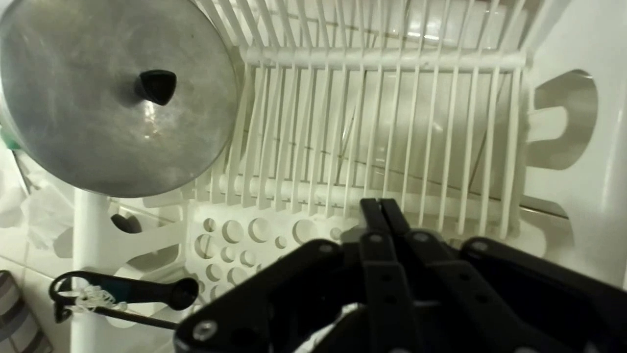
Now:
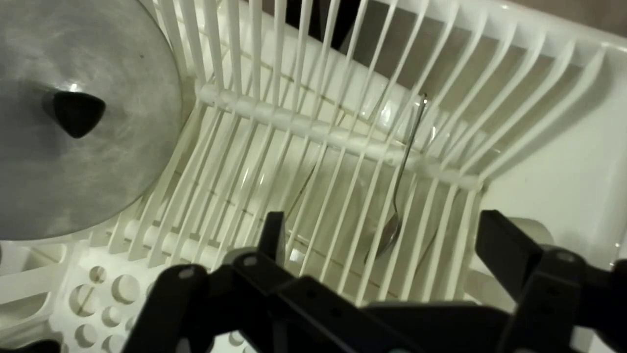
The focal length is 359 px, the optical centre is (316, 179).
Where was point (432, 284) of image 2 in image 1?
[493, 170]
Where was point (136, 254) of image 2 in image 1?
[232, 201]
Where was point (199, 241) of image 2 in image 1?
[275, 181]
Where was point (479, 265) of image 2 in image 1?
[538, 136]
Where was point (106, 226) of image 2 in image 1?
[204, 184]
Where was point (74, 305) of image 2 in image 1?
[199, 252]
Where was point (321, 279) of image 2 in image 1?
[386, 190]
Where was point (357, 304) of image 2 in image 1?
[424, 203]
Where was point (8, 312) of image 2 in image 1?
[156, 261]
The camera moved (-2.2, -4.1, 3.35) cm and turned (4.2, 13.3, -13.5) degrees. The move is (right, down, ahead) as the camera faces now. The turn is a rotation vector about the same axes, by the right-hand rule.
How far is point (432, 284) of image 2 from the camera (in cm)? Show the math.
Same point in image 1: (493, 170)
Lens distortion: small
Without the rotation = (493, 170) rotated by (-4.2, -13.3, 13.5) degrees = (394, 225)
Shift in y = 225 − 284 = -59 px
Pixels from centre = 225 − 179 = 46 px
Depth = (focal length × move down − pixels from centre × move ahead) / shift = (359 × (-4.1) − 46 × 3.35) / (-59) = (-1471.9 − 154.1) / (-59) = -1626 / (-59) = 27.6 cm
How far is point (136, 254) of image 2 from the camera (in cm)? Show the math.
Same point in image 1: (232, 201)
Lens distortion: small
Without the rotation = (232, 201) rotated by (-4.2, -13.3, 13.5) degrees = (131, 198)
Shift in y = 198 − 254 = -56 px
Pixels from centre = 198 − 179 = 19 px
Depth = (focal length × move down − pixels from centre × move ahead) / shift = (359 × (-4.1) − 19 × 3.35) / (-56) = (-1471.9 − 63.65) / (-56) = -1535.55 / (-56) = 27.4 cm
